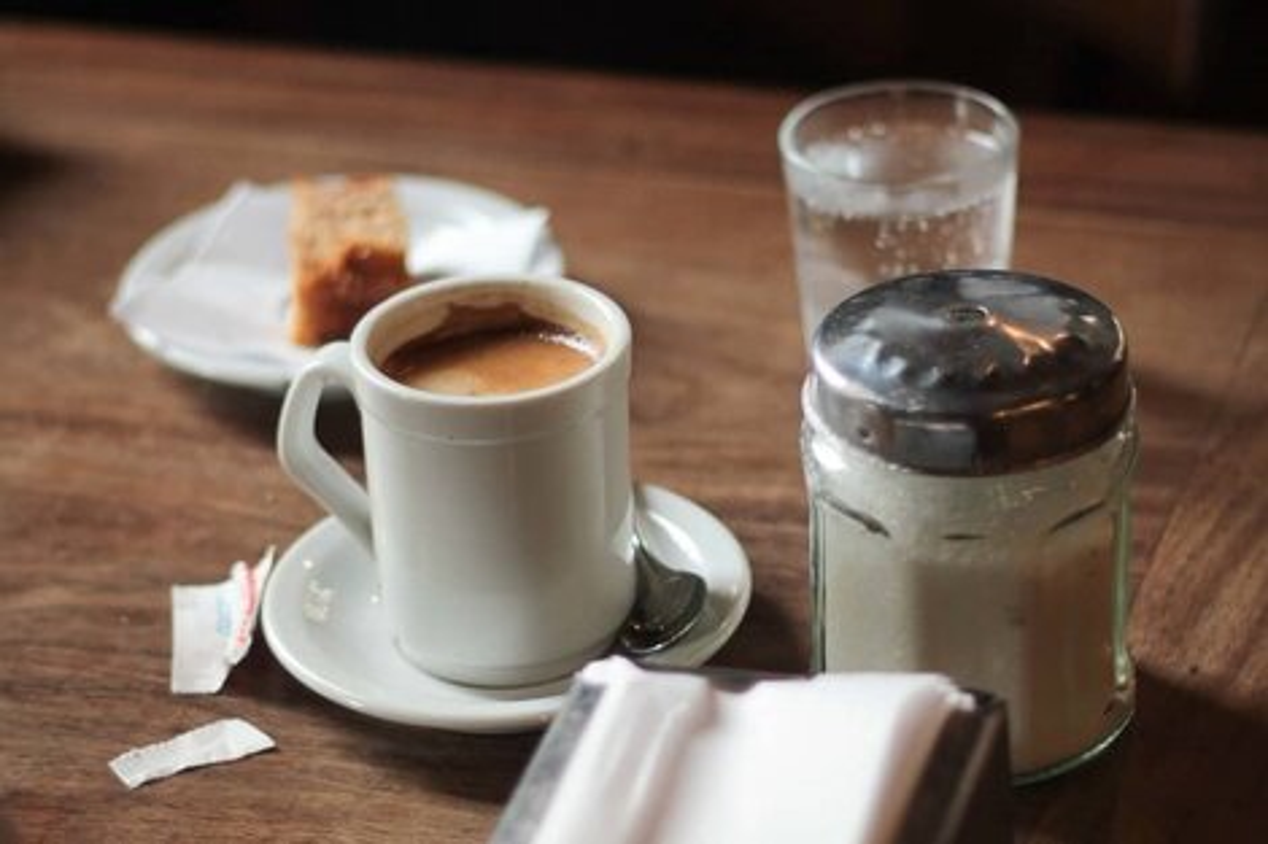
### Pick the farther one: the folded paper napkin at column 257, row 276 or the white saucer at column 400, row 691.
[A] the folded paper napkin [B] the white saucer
A

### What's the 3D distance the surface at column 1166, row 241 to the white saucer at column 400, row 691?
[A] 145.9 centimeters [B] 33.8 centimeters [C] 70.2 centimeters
B

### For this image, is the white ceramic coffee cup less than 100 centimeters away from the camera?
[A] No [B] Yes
B

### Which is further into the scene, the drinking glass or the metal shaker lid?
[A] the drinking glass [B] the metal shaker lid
A

